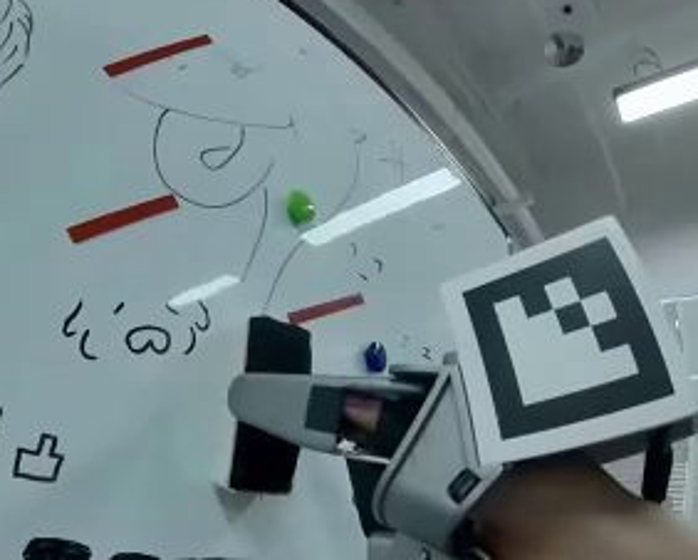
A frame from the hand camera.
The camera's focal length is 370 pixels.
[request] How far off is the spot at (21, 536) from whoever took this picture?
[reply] Somewhere near 10.2 cm.
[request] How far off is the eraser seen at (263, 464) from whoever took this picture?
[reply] Somewhere near 20.3 cm.
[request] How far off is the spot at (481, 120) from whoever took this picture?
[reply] Somewhere near 235.5 cm.
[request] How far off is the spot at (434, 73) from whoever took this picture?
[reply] Somewhere near 186.0 cm.
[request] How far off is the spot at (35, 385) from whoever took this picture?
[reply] Somewhere near 13.4 cm.
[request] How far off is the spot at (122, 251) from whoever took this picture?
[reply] Somewhere near 19.7 cm.
